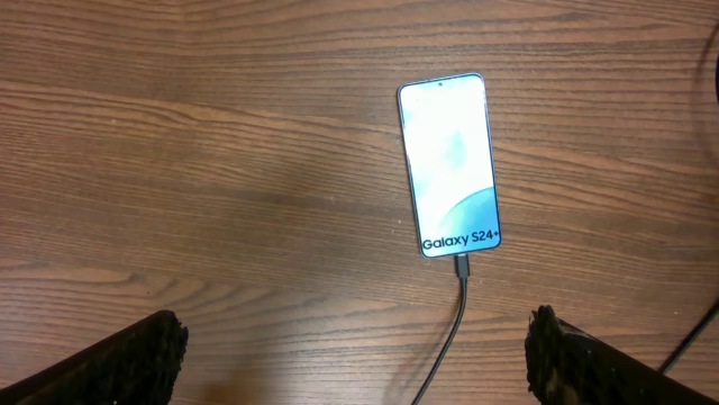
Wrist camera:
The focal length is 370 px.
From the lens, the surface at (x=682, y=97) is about 13.0 inches away.
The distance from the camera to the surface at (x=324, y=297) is 13.7 inches.
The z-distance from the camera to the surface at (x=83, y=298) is 13.6 inches.
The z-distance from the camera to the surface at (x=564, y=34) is 12.6 inches.
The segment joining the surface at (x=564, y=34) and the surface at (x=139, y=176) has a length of 15.9 inches.
